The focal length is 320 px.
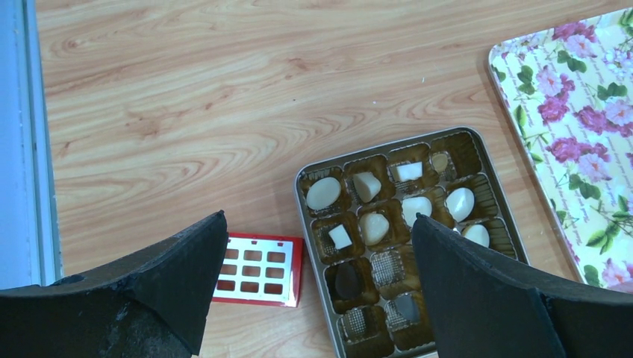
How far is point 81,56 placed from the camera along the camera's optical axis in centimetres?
37.2

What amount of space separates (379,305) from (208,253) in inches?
9.19

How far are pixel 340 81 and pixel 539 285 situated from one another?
330 millimetres

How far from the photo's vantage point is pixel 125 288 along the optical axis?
0.232ft

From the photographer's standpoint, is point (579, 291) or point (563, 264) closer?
point (579, 291)

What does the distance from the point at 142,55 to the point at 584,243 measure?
531 mm

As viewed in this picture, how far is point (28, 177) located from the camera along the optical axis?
388 mm

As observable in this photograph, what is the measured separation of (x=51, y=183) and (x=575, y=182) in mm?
575

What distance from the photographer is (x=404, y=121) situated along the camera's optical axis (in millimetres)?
362

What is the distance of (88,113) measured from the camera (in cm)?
35.9

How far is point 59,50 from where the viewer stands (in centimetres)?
37.3

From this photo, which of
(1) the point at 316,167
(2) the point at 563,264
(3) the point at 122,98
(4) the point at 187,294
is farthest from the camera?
(3) the point at 122,98

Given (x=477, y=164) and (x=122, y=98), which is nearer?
(x=477, y=164)

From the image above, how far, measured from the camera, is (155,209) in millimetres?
339

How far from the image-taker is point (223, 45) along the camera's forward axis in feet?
1.24

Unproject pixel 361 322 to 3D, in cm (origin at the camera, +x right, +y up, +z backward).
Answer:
(3.8, -13.6, -31.0)

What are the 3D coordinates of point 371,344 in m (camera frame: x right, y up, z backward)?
(0.045, -0.150, -0.296)
